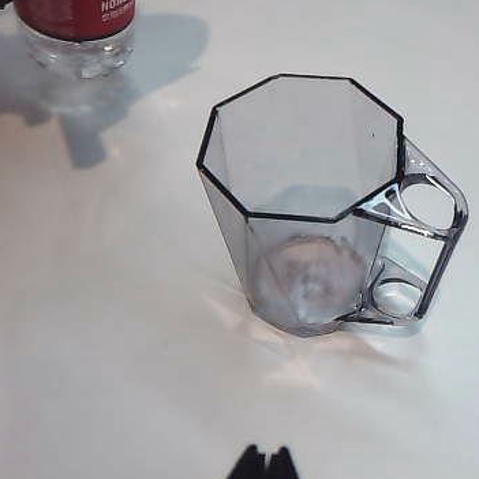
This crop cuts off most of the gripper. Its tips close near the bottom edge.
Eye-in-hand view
Prompt: how much distance between gripper fingers and the mug
Give it in m.
Response: 0.204m

Prompt: If you want to line up with the bottle, is it a left or a right move?
Response: left

Prompt: Tell me whether the jaws would still fall short of the bottle once pushed 0.14m along their axis. Answer yes or no.
Response: yes

